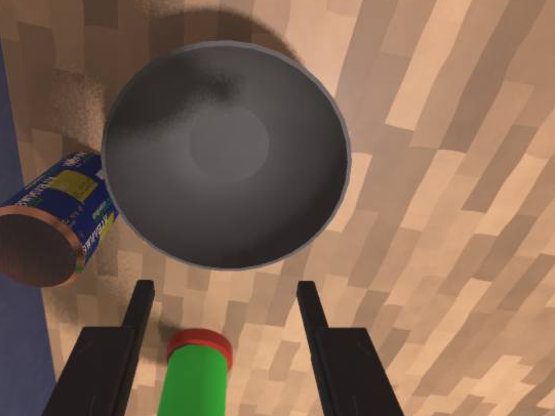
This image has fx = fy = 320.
The fingertips would draw even with the can after a forward move of 8.0 centimeters.
From the fingertips, the distance to the bowl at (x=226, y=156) comes to 18.1 centimeters.
Ignoring sideways offset, the surface at (x=355, y=37) is ahead of the fingertips along the gripper's axis by 18.1 centimeters.
Relative to the jaws, the side-to-side position of the can is 11.9 centimeters left.
Only counting the approach direction, the surface at (x=334, y=202) is forward of the fingertip plane by 11.3 centimeters.
